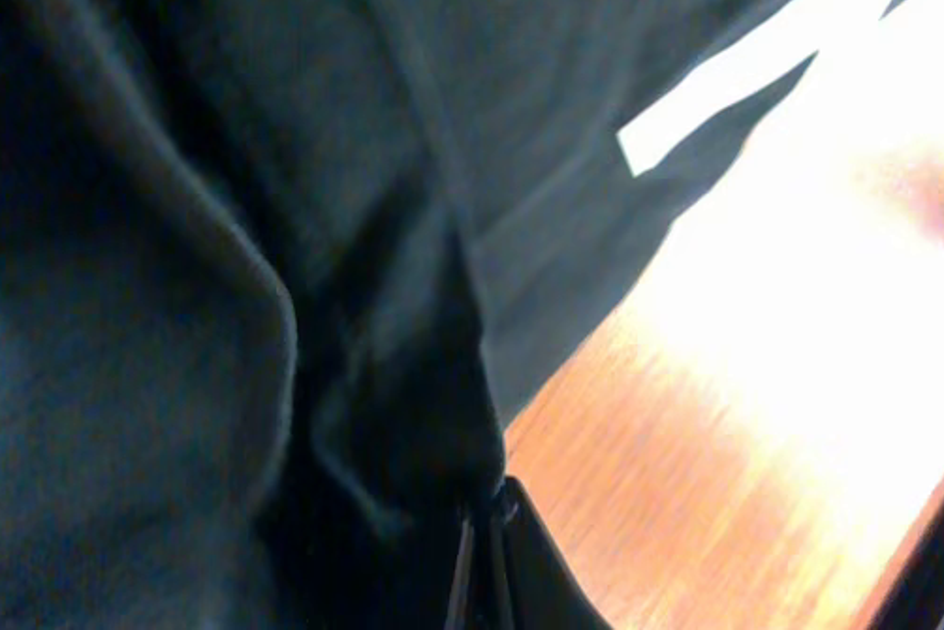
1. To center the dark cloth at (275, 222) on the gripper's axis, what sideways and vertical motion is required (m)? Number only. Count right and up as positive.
-0.038, 0.035
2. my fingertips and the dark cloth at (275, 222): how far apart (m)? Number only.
0.062
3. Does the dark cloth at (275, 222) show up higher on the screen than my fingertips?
yes
